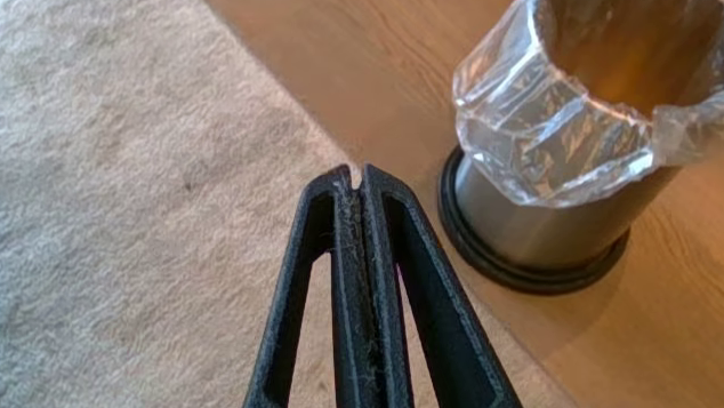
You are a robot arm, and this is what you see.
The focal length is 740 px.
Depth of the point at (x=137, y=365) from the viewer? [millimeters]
I'd say 765 mm.
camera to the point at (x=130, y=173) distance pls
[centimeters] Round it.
Approximately 88 cm.
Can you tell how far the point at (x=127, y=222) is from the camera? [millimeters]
849 mm from the camera.
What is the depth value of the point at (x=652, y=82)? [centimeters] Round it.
78 cm or so.
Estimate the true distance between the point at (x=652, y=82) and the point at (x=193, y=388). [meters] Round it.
Approximately 0.56 m.
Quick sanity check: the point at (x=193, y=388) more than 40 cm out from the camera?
Yes
